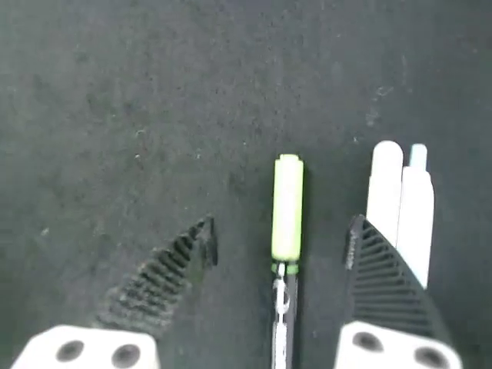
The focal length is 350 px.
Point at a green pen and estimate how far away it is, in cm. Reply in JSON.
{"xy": [289, 167], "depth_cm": 14.0}
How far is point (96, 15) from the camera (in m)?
0.148
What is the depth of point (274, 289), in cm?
14.4
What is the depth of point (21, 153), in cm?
14.6
